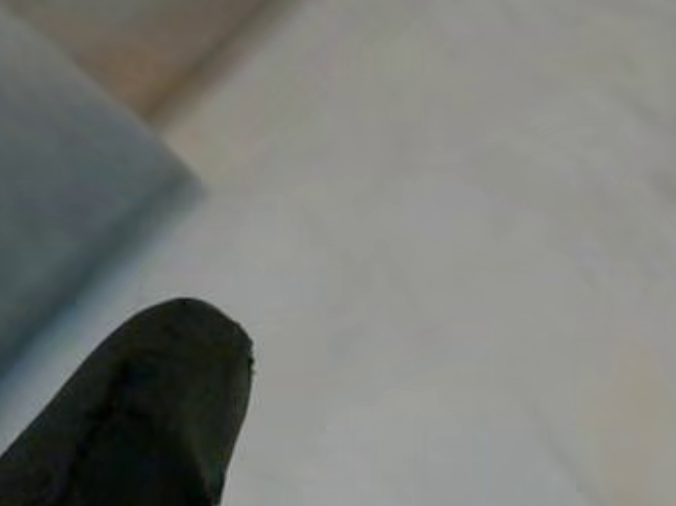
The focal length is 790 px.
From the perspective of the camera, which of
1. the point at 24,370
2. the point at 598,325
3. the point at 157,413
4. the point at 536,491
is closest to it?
the point at 157,413

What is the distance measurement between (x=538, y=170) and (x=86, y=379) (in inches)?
15.63

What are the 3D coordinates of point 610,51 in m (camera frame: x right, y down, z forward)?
(0.194, -0.144, 0.545)

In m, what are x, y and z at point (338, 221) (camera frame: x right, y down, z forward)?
(0.002, -0.018, 0.460)

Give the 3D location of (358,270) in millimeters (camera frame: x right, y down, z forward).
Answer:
(12, 10, 416)

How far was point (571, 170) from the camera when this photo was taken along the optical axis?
1.437 feet

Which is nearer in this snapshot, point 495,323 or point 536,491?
point 536,491

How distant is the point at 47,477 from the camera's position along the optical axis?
67 millimetres

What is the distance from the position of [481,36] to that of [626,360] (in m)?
0.383

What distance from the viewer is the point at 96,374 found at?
81 mm

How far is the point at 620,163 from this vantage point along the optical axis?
43.0 cm

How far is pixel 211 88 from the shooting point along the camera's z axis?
0.702m

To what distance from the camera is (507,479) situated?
0.936 feet

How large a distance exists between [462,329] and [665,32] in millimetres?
327

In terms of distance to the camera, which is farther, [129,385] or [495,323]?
[495,323]

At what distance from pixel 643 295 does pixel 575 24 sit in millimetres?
329

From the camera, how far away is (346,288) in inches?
16.01

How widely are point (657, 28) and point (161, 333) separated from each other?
559 millimetres

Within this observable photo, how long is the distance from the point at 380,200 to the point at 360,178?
3.3 cm

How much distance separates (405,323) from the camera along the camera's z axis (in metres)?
0.371

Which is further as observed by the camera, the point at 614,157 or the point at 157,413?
the point at 614,157

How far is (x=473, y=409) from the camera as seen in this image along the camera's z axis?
31.7cm

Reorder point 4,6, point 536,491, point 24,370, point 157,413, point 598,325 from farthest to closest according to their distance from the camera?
point 4,6, point 24,370, point 598,325, point 536,491, point 157,413
